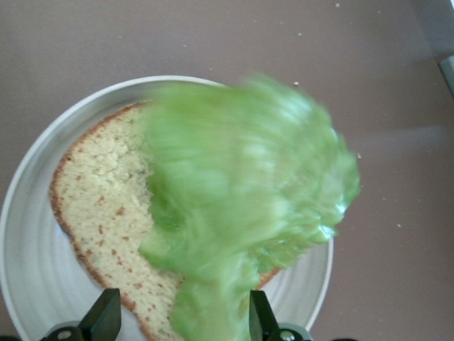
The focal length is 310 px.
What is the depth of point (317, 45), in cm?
25.5
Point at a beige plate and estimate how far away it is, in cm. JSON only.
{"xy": [30, 262], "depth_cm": 17.3}
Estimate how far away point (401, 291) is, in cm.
25.3
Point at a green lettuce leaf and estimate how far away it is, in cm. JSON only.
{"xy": [244, 191], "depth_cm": 15.6}
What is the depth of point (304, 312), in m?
0.202
